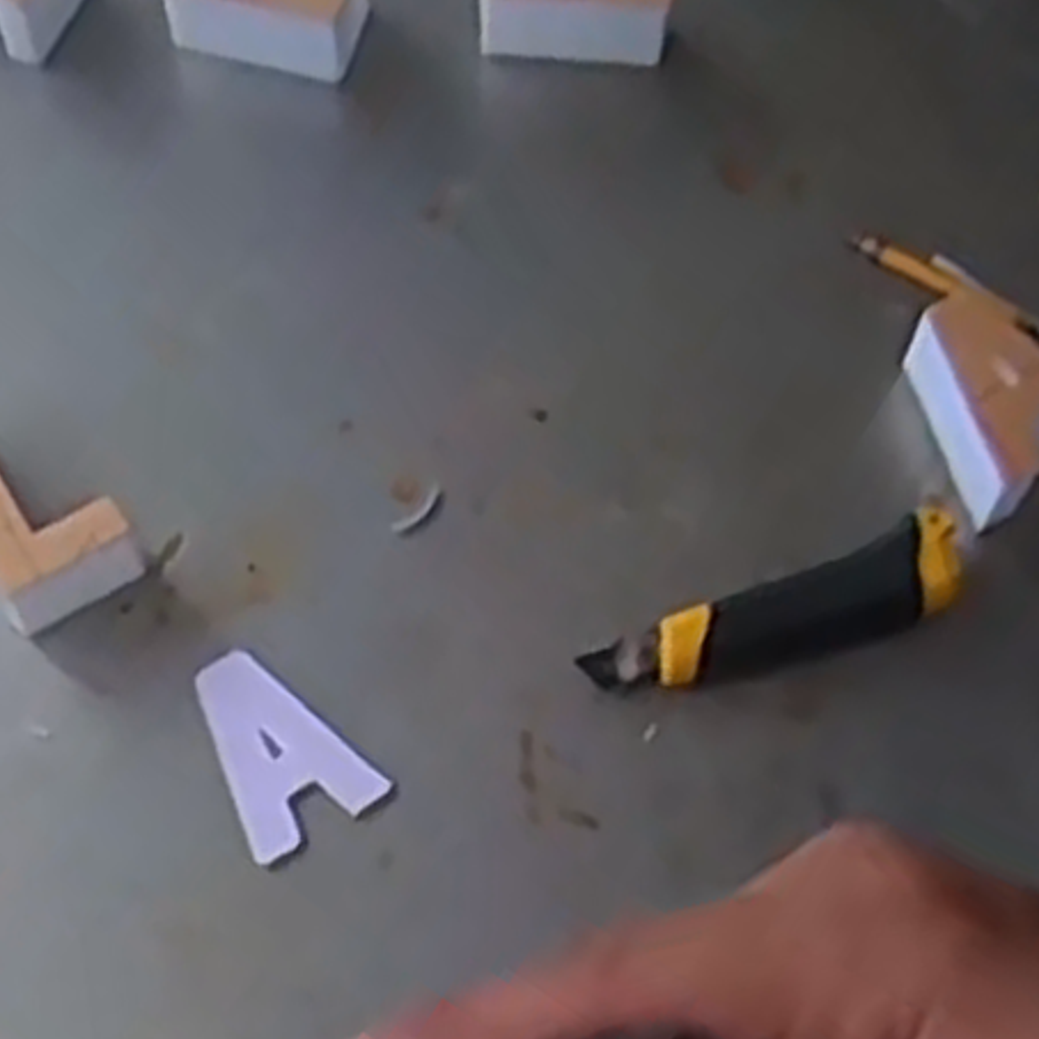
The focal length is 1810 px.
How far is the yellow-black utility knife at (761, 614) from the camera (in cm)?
71.7
